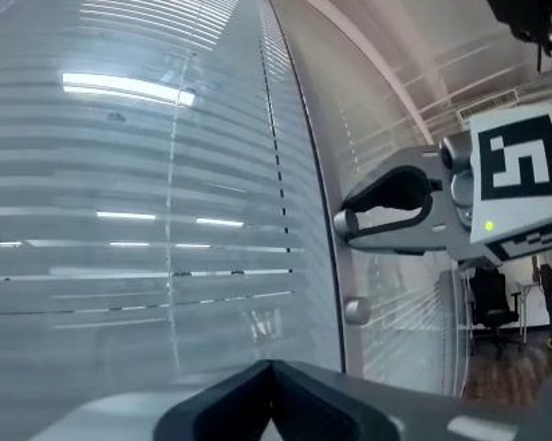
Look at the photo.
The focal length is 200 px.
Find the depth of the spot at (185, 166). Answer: Somewhere near 0.129 m.
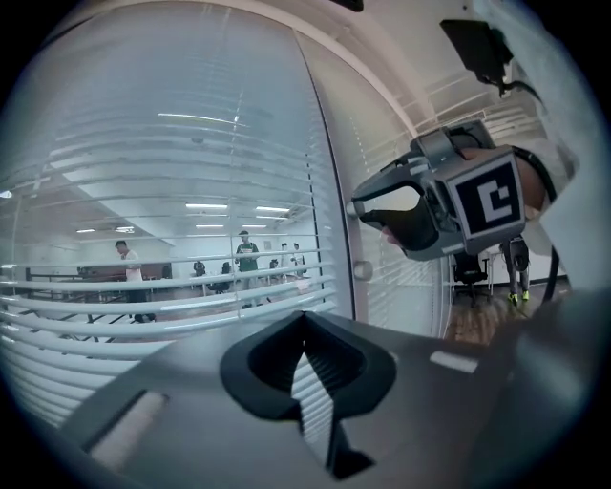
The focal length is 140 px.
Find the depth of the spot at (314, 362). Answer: Somewhere near 0.086 m.
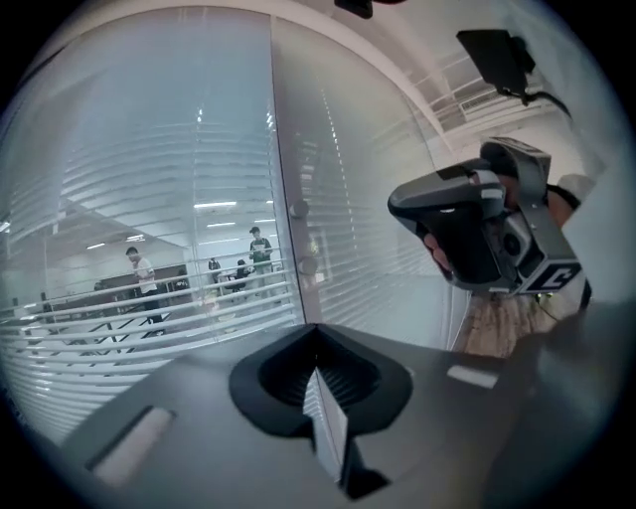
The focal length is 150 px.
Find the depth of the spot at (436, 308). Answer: Somewhere near 0.514 m.
